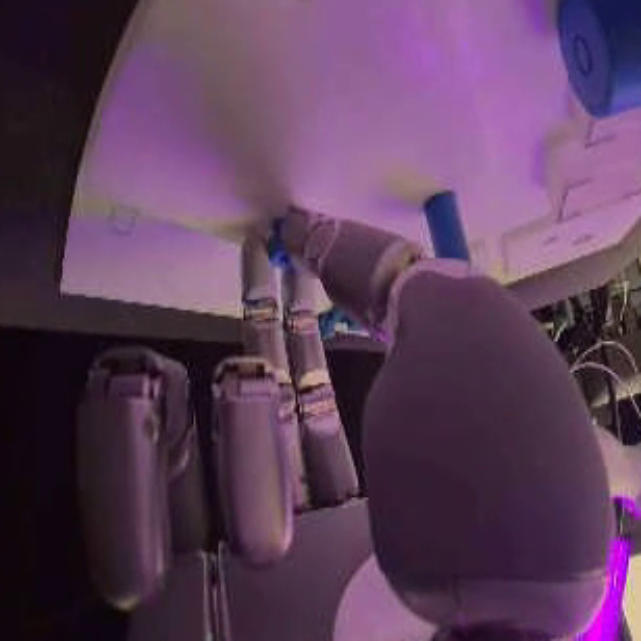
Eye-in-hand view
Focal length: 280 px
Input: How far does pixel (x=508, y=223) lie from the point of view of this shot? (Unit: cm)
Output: Around 16.8 cm.
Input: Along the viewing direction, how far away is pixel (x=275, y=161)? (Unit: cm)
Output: 10.0 cm.
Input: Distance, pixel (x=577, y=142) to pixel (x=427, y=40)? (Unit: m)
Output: Approximately 0.090 m.
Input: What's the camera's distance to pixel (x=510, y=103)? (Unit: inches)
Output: I'd estimate 3.1 in.
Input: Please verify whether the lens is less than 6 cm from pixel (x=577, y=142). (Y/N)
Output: N
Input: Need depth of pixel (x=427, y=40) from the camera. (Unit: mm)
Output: It's 63 mm away.
